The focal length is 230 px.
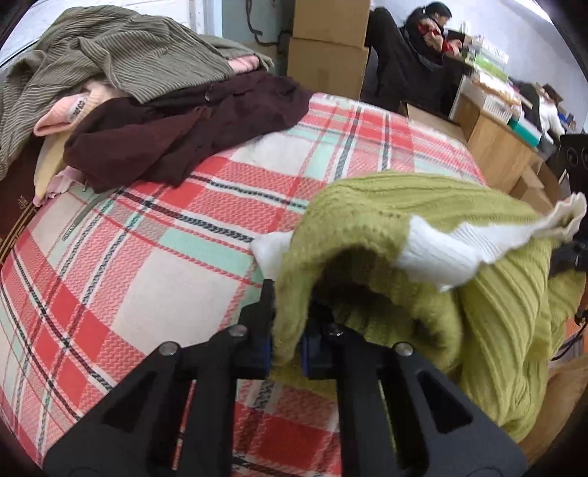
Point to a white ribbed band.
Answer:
(478, 239)

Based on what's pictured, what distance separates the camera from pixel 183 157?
21.3 centimetres

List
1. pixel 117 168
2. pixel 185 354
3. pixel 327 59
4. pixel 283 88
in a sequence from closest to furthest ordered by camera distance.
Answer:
pixel 185 354, pixel 117 168, pixel 283 88, pixel 327 59

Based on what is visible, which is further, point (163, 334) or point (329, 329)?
point (163, 334)

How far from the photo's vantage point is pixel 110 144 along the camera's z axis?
15.7 centimetres

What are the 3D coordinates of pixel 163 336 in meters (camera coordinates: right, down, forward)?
(-0.086, 0.073, 0.131)

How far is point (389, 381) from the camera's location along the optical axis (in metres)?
0.059

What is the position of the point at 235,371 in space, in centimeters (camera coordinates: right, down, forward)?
(-1.6, 4.5, 6.3)

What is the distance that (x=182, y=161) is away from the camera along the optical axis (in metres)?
0.212

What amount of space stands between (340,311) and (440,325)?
0.051m

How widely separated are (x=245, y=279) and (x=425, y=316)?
120 millimetres

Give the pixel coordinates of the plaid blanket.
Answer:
(147,250)

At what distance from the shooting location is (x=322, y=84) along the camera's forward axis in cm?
94.0

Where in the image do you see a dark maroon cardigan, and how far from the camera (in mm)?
(191,125), 206 mm

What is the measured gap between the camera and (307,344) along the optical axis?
75mm

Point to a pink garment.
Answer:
(72, 110)

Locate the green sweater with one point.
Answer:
(423, 213)

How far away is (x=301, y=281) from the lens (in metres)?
0.077

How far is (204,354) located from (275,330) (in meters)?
0.028

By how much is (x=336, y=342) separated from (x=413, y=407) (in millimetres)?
36

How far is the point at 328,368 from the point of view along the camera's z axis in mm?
65

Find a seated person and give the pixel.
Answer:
(423, 40)

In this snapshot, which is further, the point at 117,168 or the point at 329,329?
the point at 117,168
